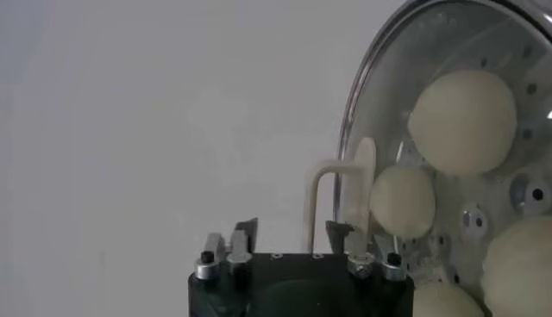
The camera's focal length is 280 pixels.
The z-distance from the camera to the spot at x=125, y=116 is 49cm.
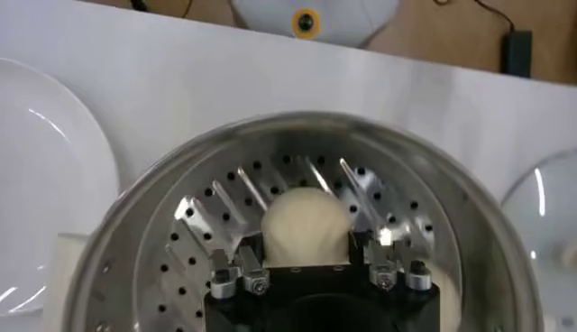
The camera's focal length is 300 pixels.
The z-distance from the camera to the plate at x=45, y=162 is 36cm.
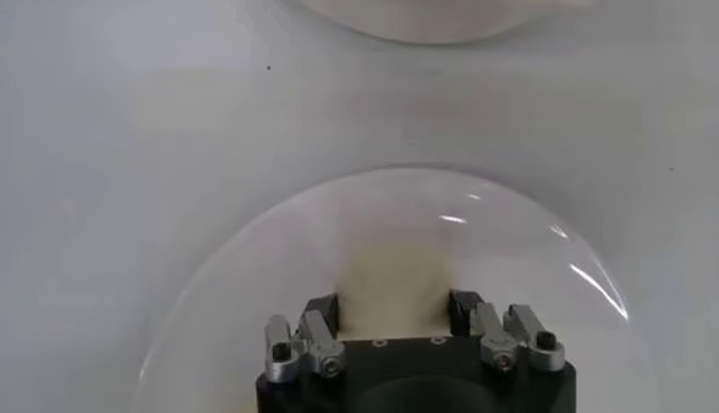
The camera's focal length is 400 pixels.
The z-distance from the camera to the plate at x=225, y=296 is 23cm.
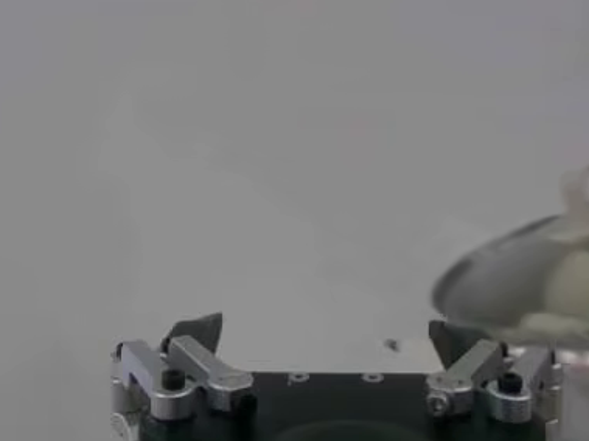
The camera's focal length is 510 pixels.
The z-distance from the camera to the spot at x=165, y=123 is 68cm.
